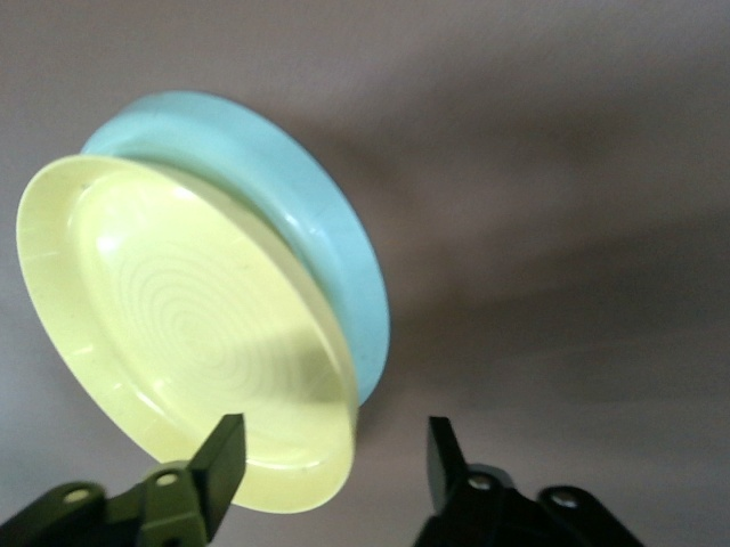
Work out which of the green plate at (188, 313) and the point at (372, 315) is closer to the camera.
Comparing the green plate at (188, 313) with the point at (372, 315), the nearer to the camera is the point at (372, 315).
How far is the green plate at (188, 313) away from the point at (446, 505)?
The distance of the green plate at (188, 313) from the point at (446, 505) is about 156 mm.
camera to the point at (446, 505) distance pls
Looking through the camera, the point at (446, 505) is about 103 mm away.
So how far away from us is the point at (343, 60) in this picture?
From the lens, the point at (343, 60) is about 150 mm away.
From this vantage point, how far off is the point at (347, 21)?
From where the picture was taken, the point at (347, 21) is about 143 mm away.
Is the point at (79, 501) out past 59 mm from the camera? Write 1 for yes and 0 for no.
1
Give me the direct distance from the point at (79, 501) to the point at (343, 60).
From the point at (79, 501) to the point at (343, 60) it is 147 mm.
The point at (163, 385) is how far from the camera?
The distance between the lens and the point at (163, 385) is 252 mm.
